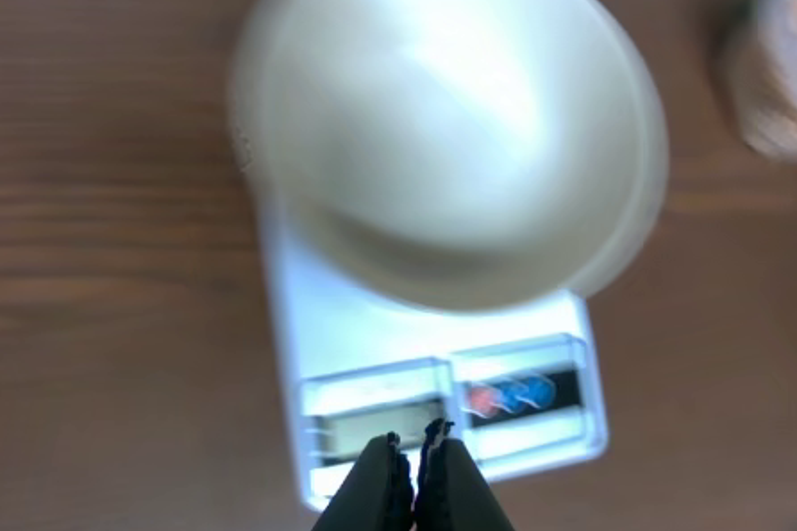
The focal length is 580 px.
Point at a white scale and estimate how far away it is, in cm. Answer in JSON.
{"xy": [392, 365], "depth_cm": 28.0}
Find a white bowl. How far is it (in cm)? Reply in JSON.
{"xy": [447, 117], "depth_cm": 29.8}
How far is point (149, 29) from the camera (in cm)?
31.8
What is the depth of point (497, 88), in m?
0.301
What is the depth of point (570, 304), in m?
0.306
